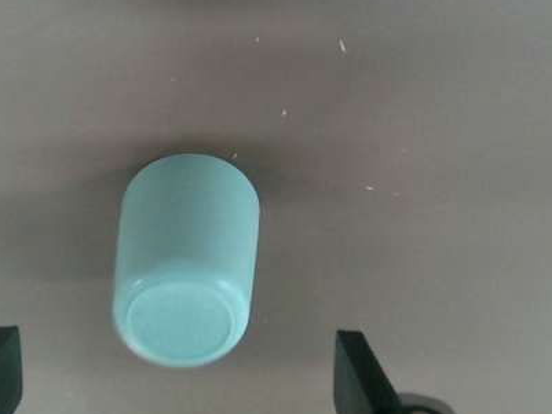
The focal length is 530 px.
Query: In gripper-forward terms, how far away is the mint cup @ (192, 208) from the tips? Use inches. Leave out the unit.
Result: 3
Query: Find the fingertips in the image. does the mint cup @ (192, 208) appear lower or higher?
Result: higher
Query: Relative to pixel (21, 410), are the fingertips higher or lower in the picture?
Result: higher
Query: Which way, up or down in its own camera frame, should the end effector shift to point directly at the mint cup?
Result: up
